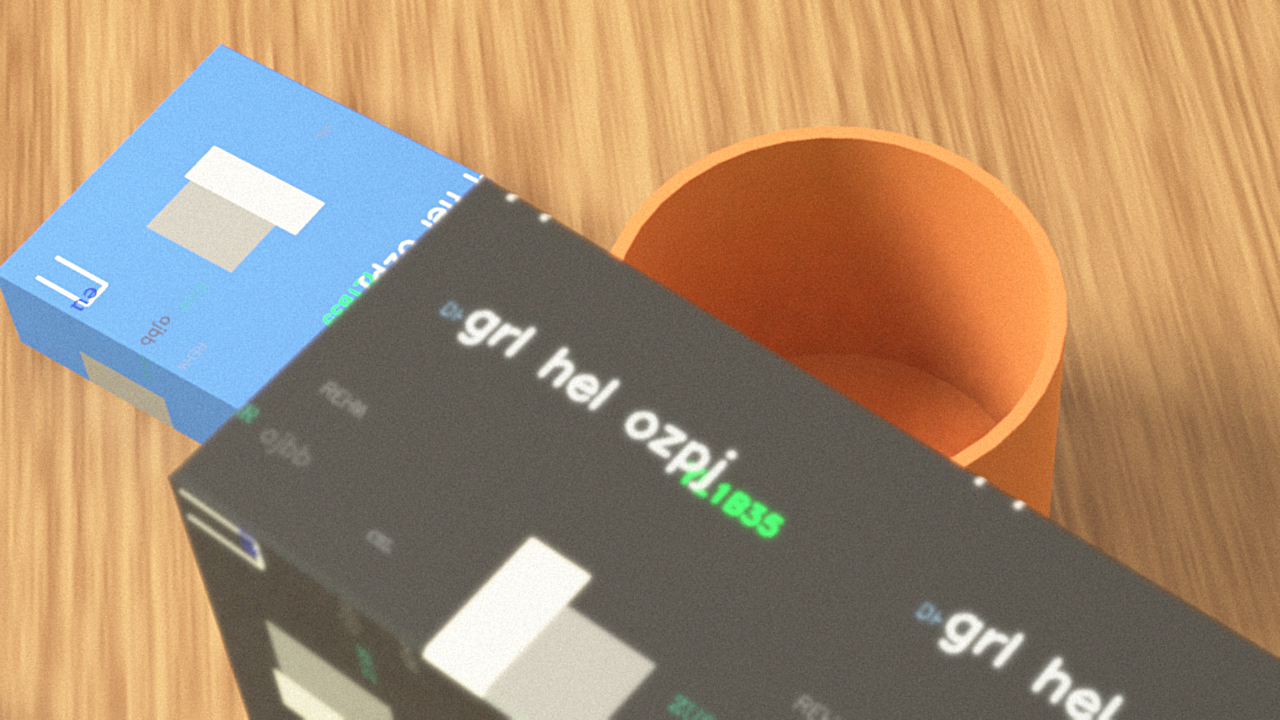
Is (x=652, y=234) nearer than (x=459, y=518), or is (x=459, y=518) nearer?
(x=459, y=518)

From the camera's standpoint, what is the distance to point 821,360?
66.9cm

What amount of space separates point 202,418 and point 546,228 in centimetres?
34.0

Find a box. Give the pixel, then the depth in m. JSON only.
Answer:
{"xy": [222, 241], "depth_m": 0.669}

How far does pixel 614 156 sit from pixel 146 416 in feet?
0.417

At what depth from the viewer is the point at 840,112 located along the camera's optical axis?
2.351 ft

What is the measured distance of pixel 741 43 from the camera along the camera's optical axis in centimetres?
73.2

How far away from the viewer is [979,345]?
642 millimetres

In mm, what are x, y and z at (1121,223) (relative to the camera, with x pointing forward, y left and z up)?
(692, -111, 32)

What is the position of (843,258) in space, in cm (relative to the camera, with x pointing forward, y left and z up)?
(64.1, -4.4, 2.2)

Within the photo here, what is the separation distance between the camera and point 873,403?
0.661 metres

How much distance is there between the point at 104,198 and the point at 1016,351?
0.688 ft

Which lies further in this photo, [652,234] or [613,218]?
[613,218]

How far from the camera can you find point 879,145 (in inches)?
23.99

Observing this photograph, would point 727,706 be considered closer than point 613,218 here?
Yes

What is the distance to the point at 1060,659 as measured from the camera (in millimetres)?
294

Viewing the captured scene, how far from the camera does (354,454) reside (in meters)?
0.314
